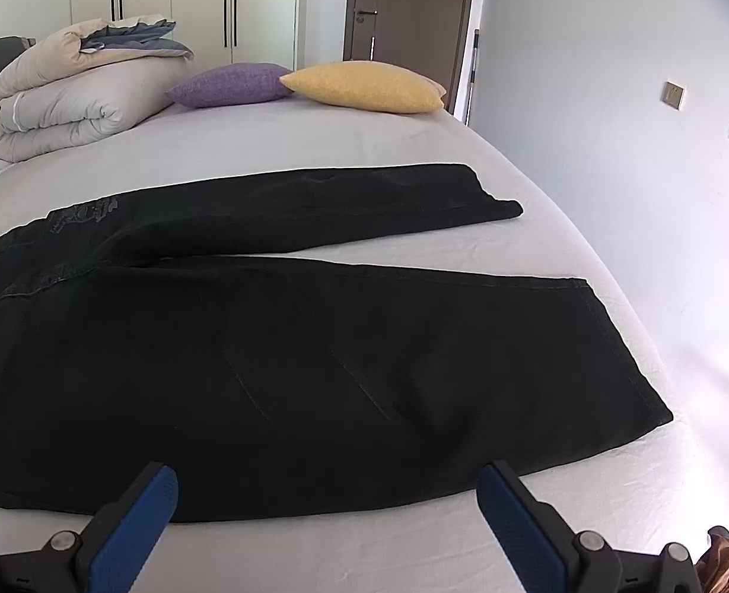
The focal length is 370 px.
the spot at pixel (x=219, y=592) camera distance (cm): 13
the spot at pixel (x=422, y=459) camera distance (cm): 20
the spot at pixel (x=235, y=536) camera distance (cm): 15
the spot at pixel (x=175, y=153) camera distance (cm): 64
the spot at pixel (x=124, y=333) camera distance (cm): 25
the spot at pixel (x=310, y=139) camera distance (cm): 70
